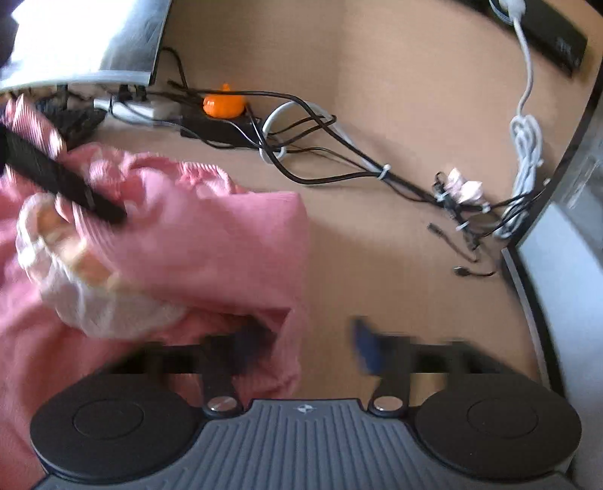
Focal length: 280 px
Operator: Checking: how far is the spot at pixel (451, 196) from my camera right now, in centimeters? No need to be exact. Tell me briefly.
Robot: Its depth is about 34 cm.
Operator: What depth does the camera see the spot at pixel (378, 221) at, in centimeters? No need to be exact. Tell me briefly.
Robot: The camera is 31 cm from the spot at pixel (378, 221).
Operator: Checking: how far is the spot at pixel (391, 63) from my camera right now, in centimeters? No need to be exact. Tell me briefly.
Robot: About 29 cm from the camera.
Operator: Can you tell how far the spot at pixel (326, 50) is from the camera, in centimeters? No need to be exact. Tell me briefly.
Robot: I'd estimate 30 cm.
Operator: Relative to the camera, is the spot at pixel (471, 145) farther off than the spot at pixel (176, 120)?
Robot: no
